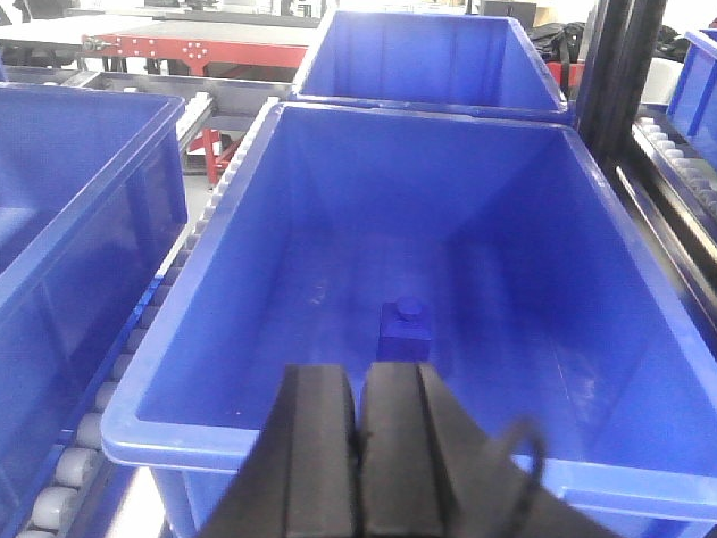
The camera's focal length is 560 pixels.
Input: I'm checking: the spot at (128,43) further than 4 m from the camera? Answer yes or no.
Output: no
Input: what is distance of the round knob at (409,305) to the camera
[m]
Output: 0.502 m
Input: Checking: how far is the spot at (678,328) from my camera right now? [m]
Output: 0.379 m
